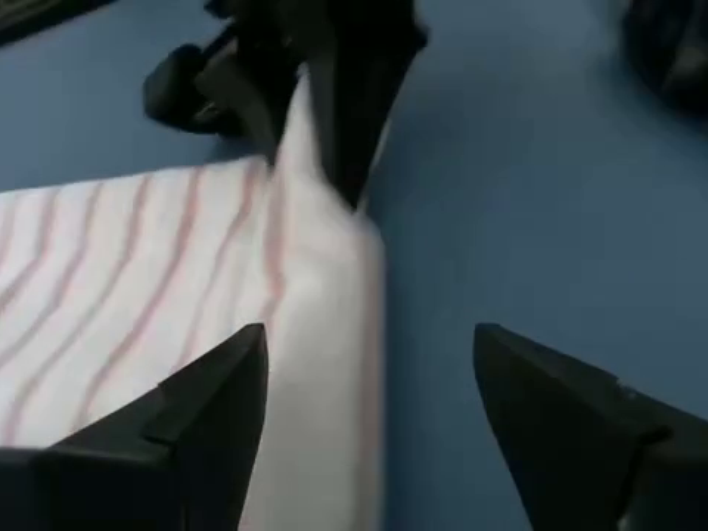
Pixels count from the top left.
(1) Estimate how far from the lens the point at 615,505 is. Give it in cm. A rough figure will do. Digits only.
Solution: 6
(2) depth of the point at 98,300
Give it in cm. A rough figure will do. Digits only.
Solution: 22
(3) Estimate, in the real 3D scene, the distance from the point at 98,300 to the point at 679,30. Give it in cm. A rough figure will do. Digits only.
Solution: 26
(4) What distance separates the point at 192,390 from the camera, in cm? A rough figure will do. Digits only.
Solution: 7
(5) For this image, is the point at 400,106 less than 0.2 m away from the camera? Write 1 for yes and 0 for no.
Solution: 0
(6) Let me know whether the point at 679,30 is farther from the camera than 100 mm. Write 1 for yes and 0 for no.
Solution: 1
